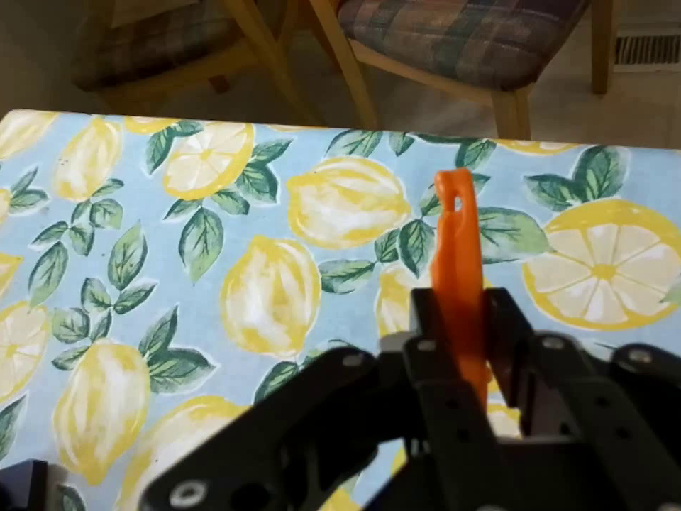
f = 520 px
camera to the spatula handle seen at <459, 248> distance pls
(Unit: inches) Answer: About 6.4 in from the camera.
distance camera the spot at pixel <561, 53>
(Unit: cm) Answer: Somewhere near 128.9 cm.
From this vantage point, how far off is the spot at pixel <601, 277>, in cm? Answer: I'd say 25.7 cm.
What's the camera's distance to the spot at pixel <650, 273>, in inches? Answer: I'd estimate 9.8 in.
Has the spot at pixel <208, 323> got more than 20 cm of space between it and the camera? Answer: Yep.
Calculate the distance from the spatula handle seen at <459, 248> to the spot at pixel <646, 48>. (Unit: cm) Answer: That's roughly 135.0 cm.
